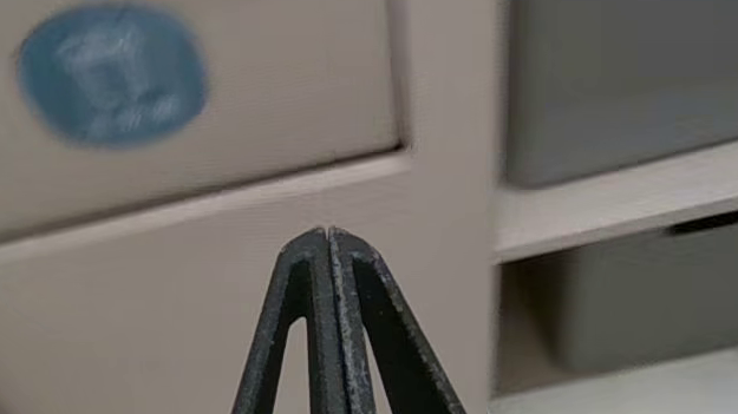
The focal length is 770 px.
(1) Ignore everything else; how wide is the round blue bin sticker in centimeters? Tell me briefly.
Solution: The round blue bin sticker: about 10 centimetres.
